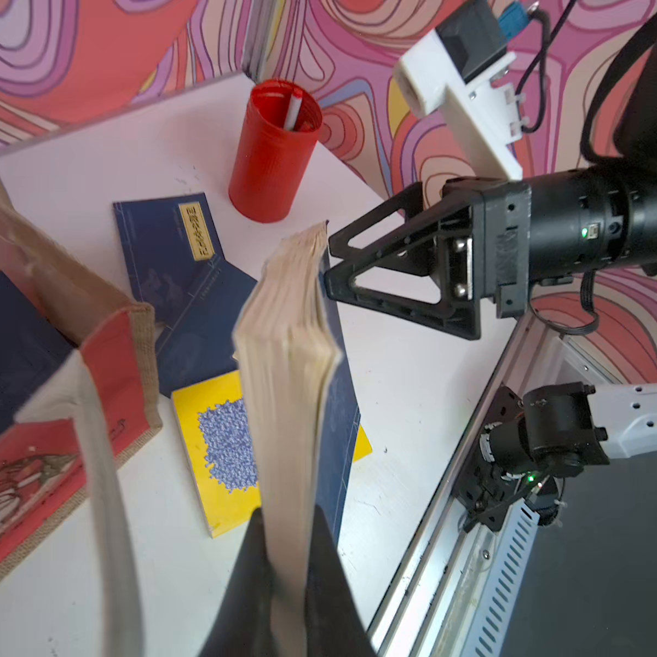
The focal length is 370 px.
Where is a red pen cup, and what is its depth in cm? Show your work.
Location: (276, 151)
Opposite edges: (239, 142), (309, 161)
Span in the image = √((309 - 239)² + (161 - 142)²) = 73 px
True span ≈ 10.0 cm
Distance from the camera = focal length · true span / span in the image = 370 · 10.0 / 73 = 50.7 cm
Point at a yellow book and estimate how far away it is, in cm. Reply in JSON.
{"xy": [210, 407], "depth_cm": 40.6}
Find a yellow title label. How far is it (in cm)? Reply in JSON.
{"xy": [196, 226], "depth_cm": 53.8}
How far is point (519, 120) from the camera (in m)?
0.20
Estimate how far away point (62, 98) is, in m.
0.55
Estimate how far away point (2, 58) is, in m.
0.47
